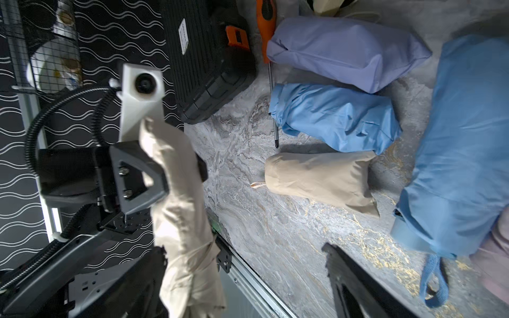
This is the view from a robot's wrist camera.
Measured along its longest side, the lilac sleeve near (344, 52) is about 17.7 centimeters.
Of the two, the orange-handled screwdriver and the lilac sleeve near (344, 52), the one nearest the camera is the lilac sleeve.
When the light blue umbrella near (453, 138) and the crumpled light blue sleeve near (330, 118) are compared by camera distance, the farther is the crumpled light blue sleeve.
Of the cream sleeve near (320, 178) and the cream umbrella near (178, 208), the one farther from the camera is the cream sleeve.
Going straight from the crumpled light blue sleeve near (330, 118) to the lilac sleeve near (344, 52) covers 6.8 centimeters.
